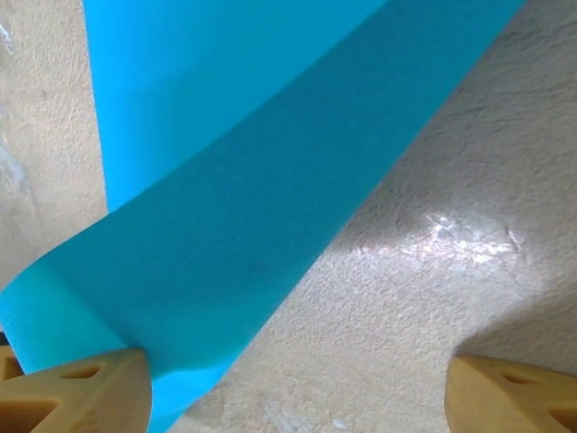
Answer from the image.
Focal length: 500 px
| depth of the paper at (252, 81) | 7.9 cm. |
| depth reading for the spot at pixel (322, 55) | 7.1 cm. |
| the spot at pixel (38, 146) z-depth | 13.0 cm. |
